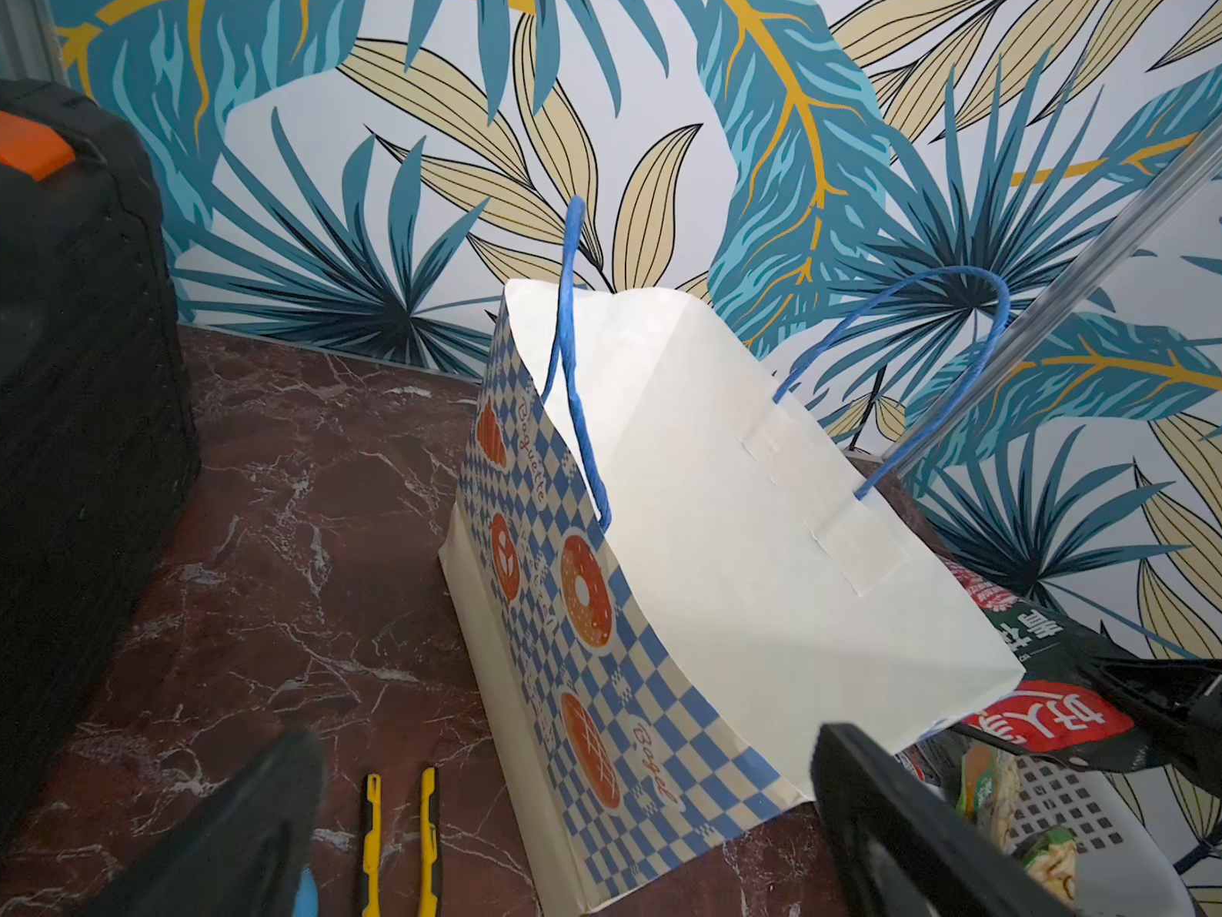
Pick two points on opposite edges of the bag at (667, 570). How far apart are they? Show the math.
Real span ≈ 27.4 cm
Edge pixels: (516, 280), (790, 806)
Span in pixels = √((790 - 516)² + (806 - 280)²) = 593 px
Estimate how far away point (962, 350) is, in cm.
82.9
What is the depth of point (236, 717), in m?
0.36
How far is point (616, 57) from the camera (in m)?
0.50
